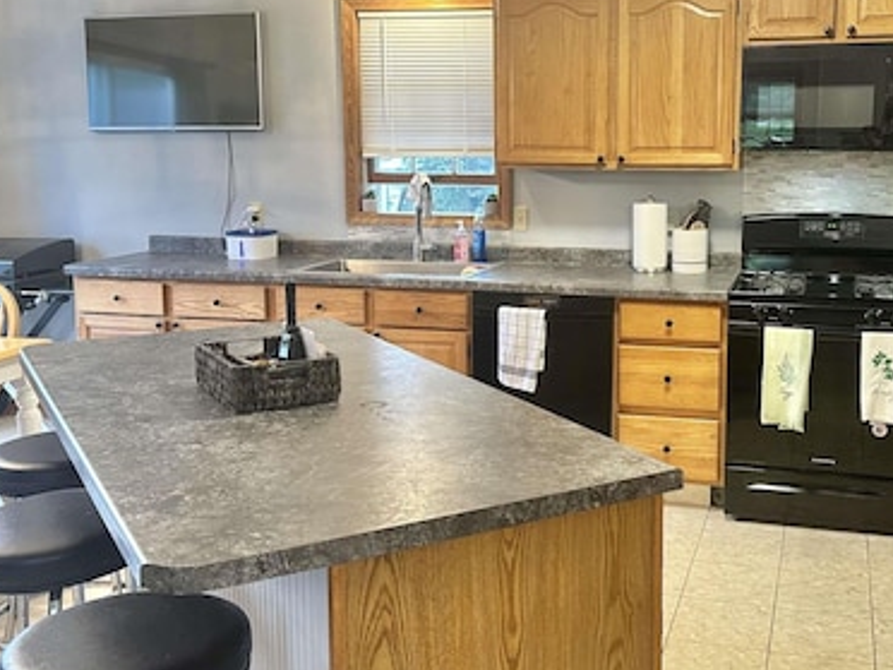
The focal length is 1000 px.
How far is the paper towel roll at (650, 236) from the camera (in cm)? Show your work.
Edges: (650, 200), (650, 273)
Real span ≈ 32.2 cm
Span in pixels = 273 - 200 = 73 px
Distance from the camera = focal length × real span / span in pixels = 1000 × 32.2 / 73 = 441.1 cm
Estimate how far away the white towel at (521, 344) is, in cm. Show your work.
Edges: (522, 306), (521, 393)
Real span ≈ 35.8 cm
Span in pixels = √((522 - 521)² + (393 - 306)²) = 87 px
Distance from the camera = focal length × real span / span in pixels = 1000 × 35.8 / 87 = 411.5 cm
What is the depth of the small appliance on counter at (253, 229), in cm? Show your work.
Edges: (254, 203), (254, 261)
Real span ≈ 28.7 cm
Span in pixels = 261 - 203 = 58 px
Distance from the camera = focal length × real span / span in pixels = 1000 × 28.7 / 58 = 494.8 cm
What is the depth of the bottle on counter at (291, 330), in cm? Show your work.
Edges: (285, 283), (298, 361)
Real span ≈ 16.9 cm
Span in pixels = √((298 - 285)² + (361 - 283)²) = 79 px
Distance from the camera = focal length × real span / span in pixels = 1000 × 16.9 / 79 = 213.9 cm
